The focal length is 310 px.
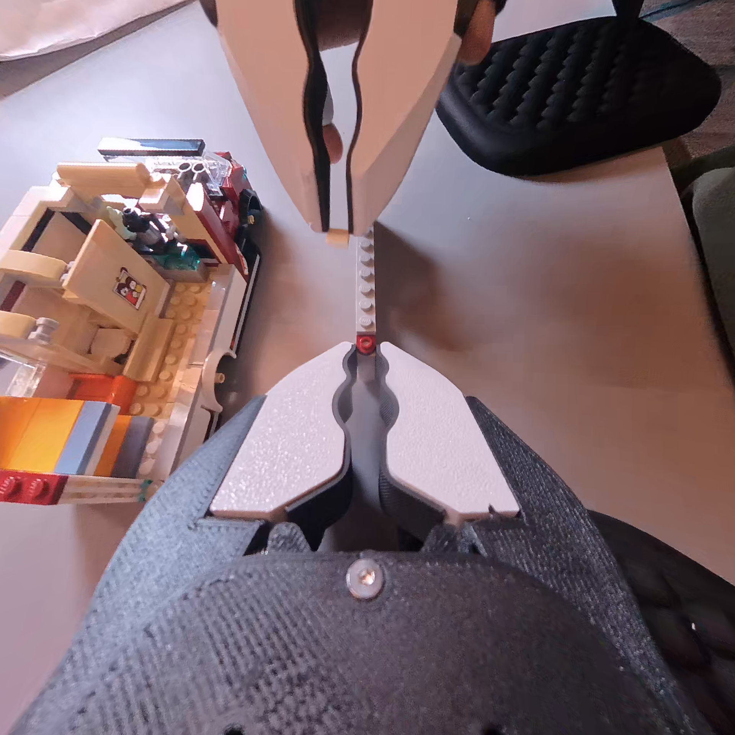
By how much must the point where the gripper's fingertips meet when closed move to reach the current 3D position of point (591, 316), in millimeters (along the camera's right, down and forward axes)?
(121, -18, 21)

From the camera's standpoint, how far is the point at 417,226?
0.195 metres

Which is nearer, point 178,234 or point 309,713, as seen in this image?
point 309,713

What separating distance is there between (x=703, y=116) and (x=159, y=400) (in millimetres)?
377

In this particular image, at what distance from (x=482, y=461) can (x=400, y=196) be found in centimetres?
19.0

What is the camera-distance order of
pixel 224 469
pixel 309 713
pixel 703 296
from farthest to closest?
pixel 703 296
pixel 224 469
pixel 309 713

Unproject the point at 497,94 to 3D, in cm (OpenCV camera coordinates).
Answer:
(8.9, -18.6, 21.1)

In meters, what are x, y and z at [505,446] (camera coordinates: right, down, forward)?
(0.035, 0.020, 0.079)

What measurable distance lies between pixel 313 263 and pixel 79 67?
0.332 meters

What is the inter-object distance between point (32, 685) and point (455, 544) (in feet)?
0.584

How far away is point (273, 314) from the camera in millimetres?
176

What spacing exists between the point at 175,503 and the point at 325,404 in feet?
0.139

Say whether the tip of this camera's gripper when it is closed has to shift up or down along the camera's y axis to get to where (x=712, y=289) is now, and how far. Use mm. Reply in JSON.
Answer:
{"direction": "up", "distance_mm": 31}

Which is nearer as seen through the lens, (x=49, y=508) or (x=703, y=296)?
(x=49, y=508)

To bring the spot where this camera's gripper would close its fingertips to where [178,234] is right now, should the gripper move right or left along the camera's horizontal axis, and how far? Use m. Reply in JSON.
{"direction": "left", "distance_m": 0.088}

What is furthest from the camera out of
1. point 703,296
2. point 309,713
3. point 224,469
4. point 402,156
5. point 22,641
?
point 703,296

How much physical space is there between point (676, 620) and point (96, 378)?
0.234 m

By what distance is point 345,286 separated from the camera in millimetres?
180

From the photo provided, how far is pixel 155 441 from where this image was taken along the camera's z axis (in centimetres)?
12.6

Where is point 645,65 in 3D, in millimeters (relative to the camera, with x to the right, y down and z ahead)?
(192, -209, 213)

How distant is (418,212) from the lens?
20.0 cm

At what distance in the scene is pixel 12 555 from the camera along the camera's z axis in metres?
0.134

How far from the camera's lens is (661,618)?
10.1cm

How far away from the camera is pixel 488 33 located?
0.302ft

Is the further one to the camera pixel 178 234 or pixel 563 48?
pixel 563 48

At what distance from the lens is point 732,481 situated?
13.2cm

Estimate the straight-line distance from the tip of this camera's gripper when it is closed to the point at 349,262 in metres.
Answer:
0.070
